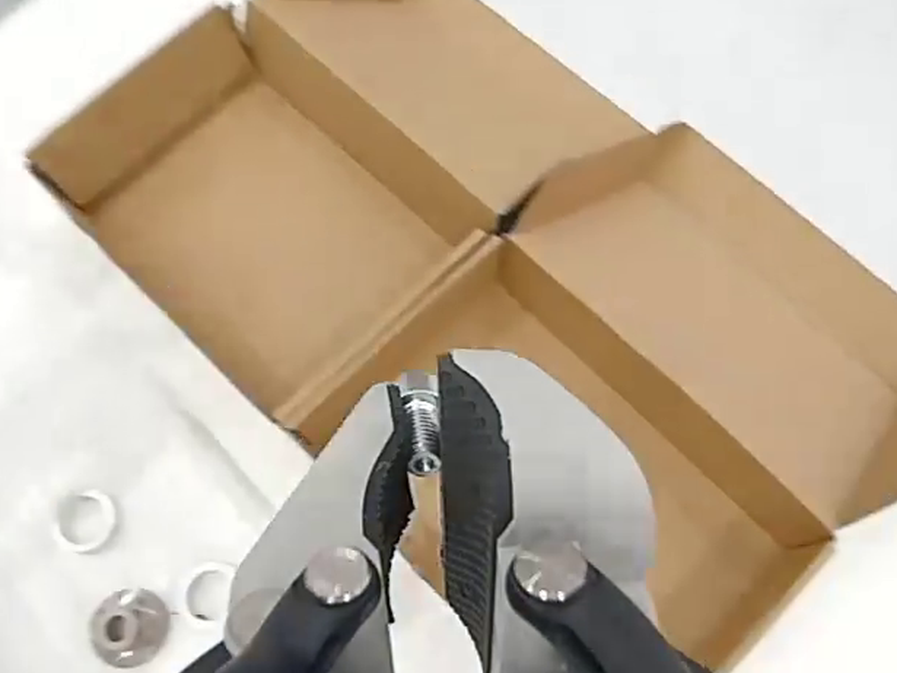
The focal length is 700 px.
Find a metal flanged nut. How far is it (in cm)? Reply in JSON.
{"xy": [127, 624], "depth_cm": 49.6}
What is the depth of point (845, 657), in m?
0.493
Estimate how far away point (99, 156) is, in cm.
58.8
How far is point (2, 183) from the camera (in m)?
0.619
